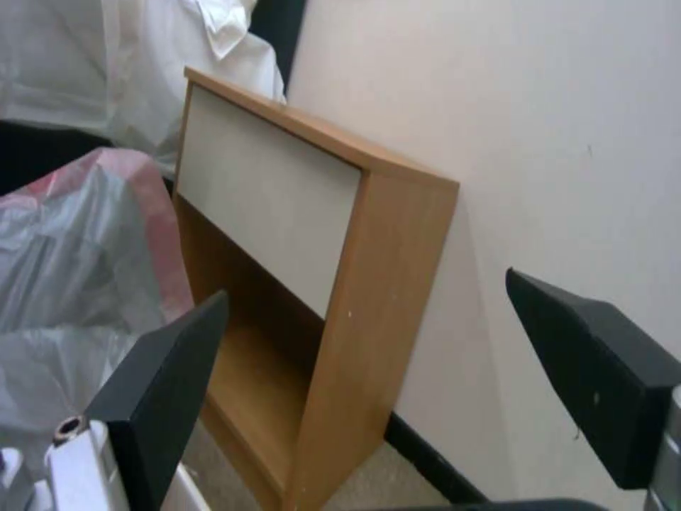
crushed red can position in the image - Not visible
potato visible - N
the point at (477, 140) farther than the point at (62, 200) by - 0.403 meters
nightstand visible - Y
true distance the point at (208, 255) to the point at (487, 153) - 0.569 meters
